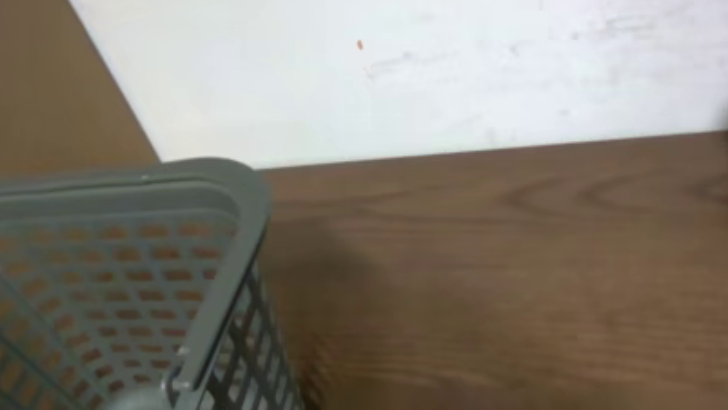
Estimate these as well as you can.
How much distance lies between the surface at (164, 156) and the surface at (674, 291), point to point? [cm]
70.3
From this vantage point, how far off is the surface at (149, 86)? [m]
0.815
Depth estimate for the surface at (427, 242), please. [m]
0.687
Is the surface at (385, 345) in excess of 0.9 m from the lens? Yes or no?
No.
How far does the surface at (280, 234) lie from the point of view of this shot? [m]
0.755
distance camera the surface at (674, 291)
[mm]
563
